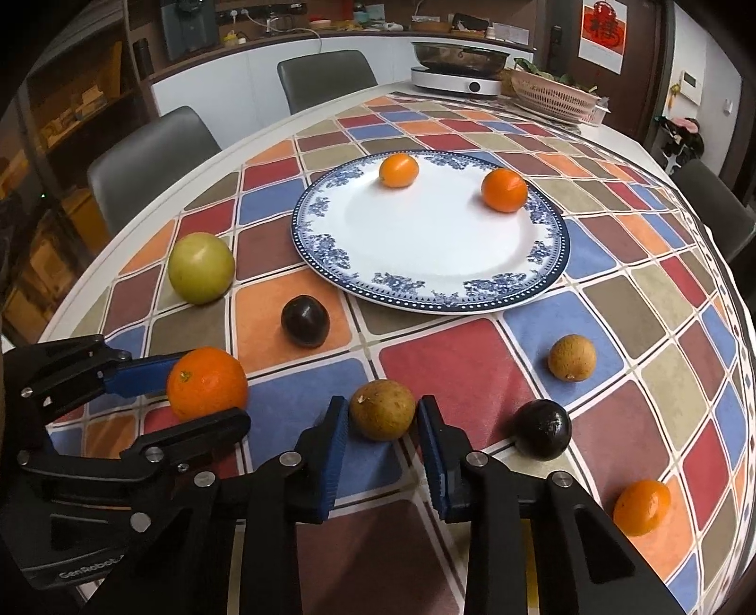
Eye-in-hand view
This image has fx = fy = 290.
Is the dark round fruit at (x=305, y=321) too broad to fit between fingers with a 10 millimetres opening? yes
In camera-relative terms, what left/right, up/down and forward/back movement carries the orange at (x=208, y=381) to the position of the yellowish fruit at (x=573, y=353)? In millimetres, please. 167 millimetres to the right; 9 millimetres up; 17 millimetres forward
To end up at the dark round fruit at (x=305, y=321), should the yellowish fruit at (x=573, y=353) be nudged left or right? left
